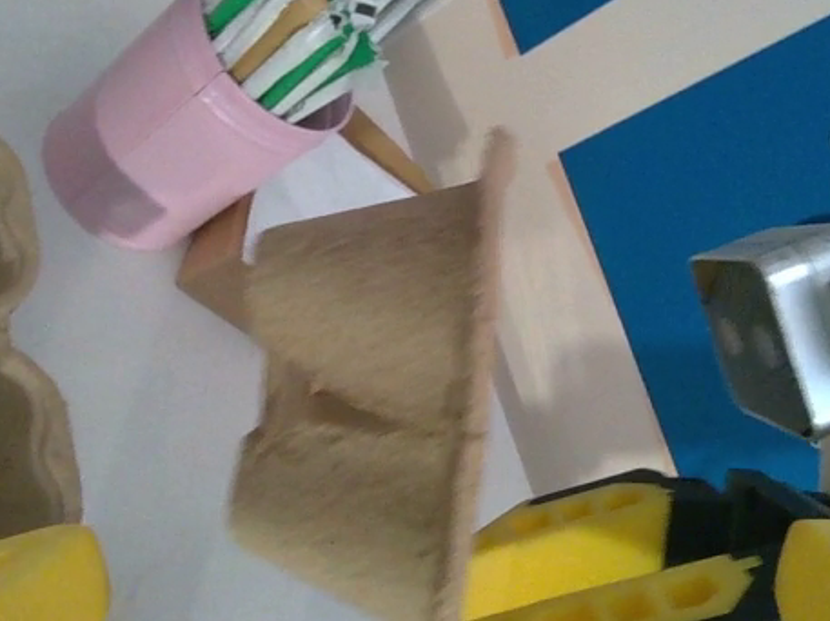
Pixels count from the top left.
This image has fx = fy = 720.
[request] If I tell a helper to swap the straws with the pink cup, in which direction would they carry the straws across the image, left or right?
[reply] left
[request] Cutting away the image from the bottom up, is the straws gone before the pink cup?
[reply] no
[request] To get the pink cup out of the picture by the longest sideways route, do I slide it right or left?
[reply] right
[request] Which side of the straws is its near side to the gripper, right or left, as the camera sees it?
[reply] right
